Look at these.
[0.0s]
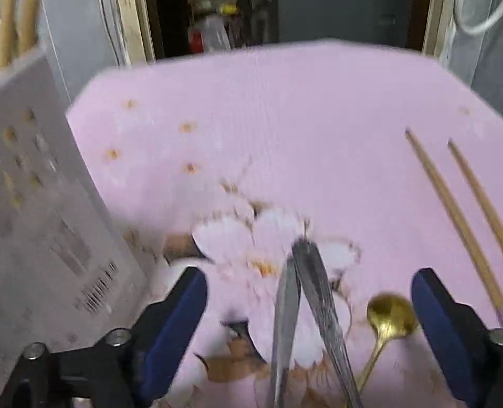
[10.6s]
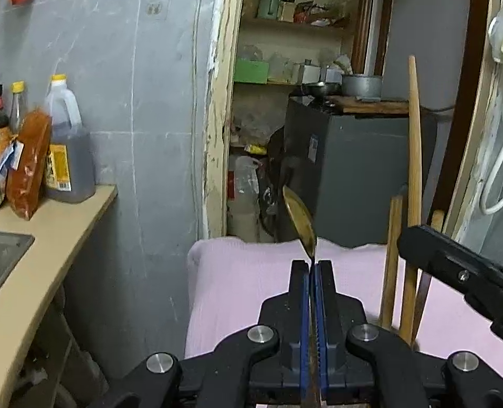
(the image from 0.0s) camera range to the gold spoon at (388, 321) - 14.1cm
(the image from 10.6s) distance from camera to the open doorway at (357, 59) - 167.2cm
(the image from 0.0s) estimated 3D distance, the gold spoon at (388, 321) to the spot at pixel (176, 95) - 26.3cm
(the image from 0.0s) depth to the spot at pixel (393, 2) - 85.0cm
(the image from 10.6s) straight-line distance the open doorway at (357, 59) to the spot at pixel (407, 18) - 43.7cm
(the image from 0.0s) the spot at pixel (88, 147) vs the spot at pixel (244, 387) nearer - the spot at pixel (244, 387)
